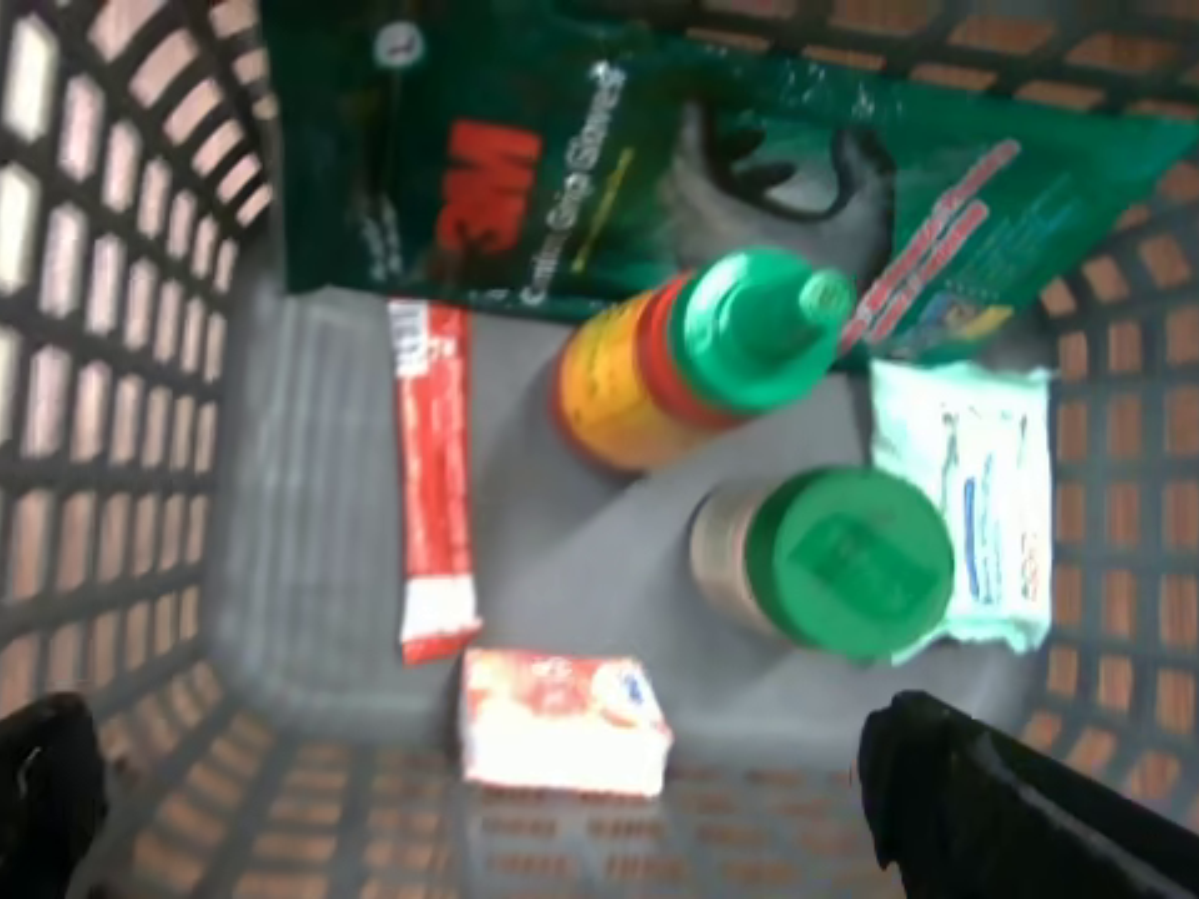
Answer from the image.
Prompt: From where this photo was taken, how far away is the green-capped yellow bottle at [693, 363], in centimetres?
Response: 19.8

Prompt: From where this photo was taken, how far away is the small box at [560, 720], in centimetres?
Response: 28.7

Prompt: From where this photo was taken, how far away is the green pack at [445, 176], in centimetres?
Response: 28.0

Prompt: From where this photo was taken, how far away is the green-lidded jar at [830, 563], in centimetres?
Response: 26.8

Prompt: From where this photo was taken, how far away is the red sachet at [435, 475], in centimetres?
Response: 33.0

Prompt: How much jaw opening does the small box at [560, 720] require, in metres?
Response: 0.075

